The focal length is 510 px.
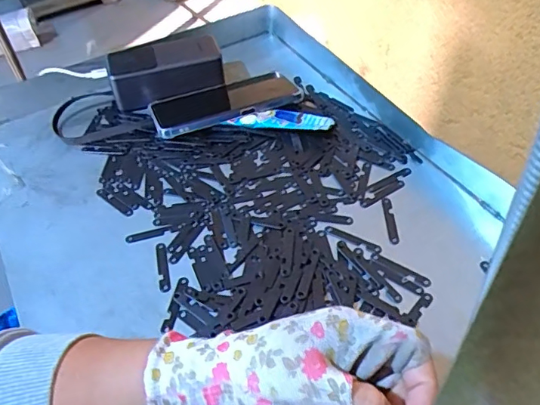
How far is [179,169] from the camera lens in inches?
20.37

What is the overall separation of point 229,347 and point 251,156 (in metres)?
0.287

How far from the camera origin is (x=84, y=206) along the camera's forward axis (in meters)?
0.489

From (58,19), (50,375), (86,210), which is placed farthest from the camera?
(58,19)

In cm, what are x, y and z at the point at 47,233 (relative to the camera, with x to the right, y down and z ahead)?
(-20.3, 2.9, 46.3)

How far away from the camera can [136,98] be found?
0.591 m

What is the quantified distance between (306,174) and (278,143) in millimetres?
52

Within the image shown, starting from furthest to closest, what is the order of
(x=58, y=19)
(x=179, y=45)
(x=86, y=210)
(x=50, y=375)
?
(x=58, y=19) > (x=179, y=45) > (x=86, y=210) > (x=50, y=375)

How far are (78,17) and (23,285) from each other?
2111mm

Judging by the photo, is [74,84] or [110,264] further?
[74,84]

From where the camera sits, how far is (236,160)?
20.49 inches

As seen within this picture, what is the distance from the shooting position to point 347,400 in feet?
0.759

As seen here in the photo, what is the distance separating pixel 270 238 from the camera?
44.5cm

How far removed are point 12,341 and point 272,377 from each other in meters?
0.173

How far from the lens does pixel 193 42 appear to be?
575 millimetres

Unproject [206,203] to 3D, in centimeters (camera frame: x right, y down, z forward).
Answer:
(-6.0, 0.1, 47.9)

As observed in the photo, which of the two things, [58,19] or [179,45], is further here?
[58,19]

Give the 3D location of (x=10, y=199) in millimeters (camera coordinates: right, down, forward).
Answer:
(-256, -3, 500)

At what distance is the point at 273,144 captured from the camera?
1.740 ft

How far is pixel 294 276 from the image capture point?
1.356 feet

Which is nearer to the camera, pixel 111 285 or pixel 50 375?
pixel 50 375

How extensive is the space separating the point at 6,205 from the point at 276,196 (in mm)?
263

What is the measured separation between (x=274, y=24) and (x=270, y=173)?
10.38 inches
